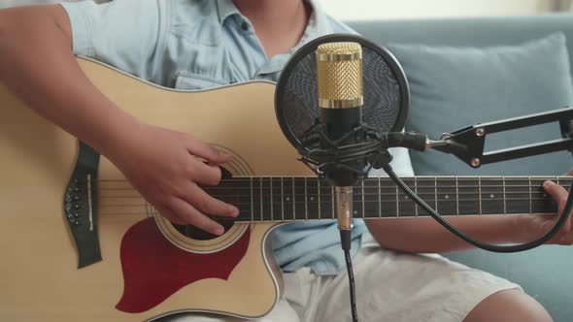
Query: How far does the pop filter lie from the point of view of this shot? Answer in meters. No need to be exact. Leave out the unit.
Result: 1.1
Query: Work out which of the condenser microphone and the red pickguard is closer to the camera.
Result: condenser microphone
Query: Is the camera closer to the surface at (416, 57) than to the surface at (244, 172)? (yes/no)
Result: No
Query: What's the camera depth reading for the guitar bridge? Answer in meters. No need to be exact. Leave out the unit.
Result: 1.3
